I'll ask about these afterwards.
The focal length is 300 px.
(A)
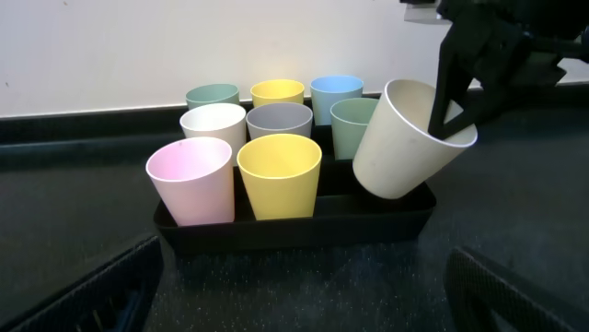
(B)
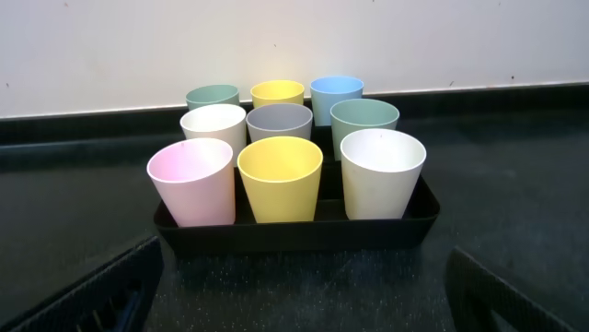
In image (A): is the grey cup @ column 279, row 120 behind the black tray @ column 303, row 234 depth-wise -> yes
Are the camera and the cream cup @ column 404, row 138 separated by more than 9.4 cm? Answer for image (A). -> yes
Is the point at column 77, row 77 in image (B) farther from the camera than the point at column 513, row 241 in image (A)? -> yes
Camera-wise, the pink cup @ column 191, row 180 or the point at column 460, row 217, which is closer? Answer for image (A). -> the pink cup @ column 191, row 180
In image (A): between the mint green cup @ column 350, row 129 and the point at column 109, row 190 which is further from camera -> the point at column 109, row 190
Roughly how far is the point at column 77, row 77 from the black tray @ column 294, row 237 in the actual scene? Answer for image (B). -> 44.9 cm
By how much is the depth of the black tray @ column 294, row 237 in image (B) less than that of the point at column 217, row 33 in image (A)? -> 17.0 cm
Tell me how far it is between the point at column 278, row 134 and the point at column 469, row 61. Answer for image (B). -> 36.0 cm
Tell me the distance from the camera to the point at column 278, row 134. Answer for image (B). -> 30.2 cm
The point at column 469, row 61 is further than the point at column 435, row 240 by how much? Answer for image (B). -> 17.6 cm
